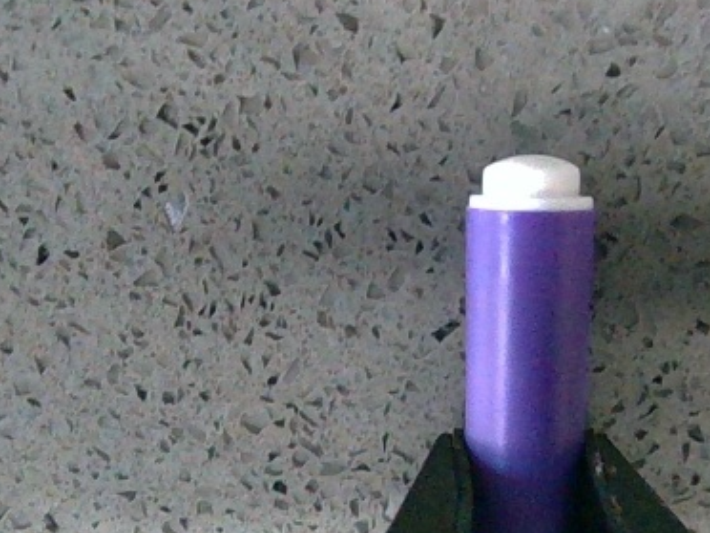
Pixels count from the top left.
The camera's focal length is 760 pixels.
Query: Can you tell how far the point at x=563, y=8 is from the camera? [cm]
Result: About 9.4 centimetres.
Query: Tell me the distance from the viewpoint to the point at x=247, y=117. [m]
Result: About 0.104 metres.
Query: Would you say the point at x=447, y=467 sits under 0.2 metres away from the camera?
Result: Yes.
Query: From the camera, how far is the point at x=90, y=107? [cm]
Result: About 10.8 centimetres.
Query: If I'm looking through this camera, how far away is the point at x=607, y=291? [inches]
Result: About 3.8 inches.
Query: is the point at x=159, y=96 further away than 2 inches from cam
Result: Yes.
